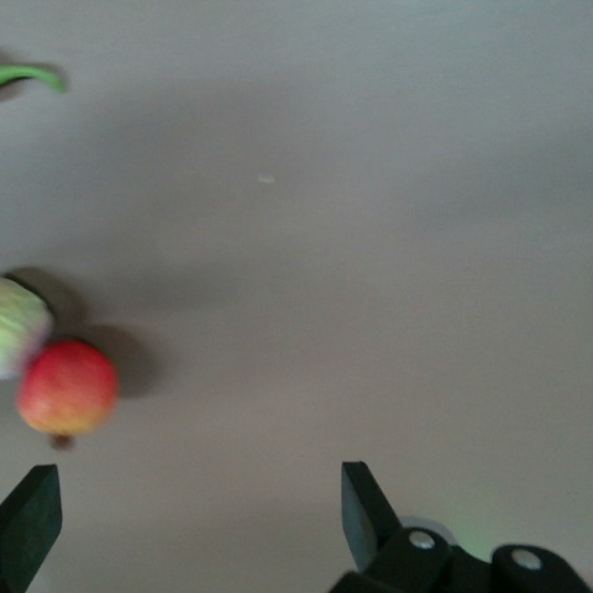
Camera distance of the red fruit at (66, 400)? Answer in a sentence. In camera coordinates, the red fruit at (66, 400) has a depth of 36.1 centimeters.
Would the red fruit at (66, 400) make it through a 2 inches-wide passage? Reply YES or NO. NO
